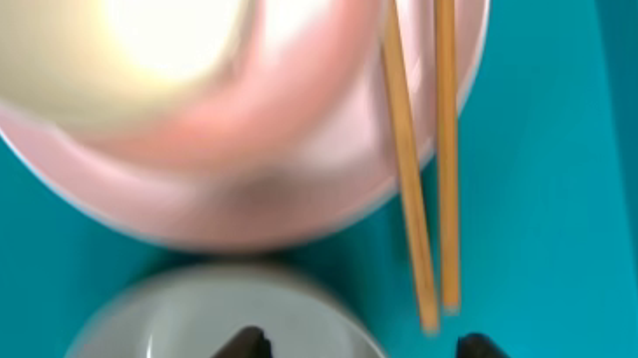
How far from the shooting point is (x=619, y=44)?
20.6cm

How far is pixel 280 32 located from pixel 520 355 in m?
0.166

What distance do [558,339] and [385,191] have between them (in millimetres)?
105

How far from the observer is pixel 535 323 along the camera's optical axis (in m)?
0.235

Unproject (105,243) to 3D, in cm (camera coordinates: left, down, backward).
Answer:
(8.5, 2.6, -23.6)

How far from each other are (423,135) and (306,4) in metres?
0.065

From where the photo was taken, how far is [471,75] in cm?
19.2

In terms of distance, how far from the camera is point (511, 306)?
0.766 feet

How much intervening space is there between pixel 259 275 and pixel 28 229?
0.095 m

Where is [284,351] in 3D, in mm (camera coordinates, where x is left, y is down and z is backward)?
(14, 72, -240)

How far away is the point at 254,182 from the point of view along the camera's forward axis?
0.724ft

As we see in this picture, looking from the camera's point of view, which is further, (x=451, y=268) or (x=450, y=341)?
(x=450, y=341)

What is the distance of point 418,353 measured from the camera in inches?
9.42

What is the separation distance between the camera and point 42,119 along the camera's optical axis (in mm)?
133

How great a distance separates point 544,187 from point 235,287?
130 mm

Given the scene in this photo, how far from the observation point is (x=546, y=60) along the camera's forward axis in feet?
0.700

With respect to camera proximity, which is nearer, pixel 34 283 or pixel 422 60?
pixel 422 60

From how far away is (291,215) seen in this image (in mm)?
213

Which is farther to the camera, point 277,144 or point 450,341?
point 450,341

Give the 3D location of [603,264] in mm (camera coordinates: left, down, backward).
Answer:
(-119, 36, -229)

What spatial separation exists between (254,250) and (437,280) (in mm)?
74
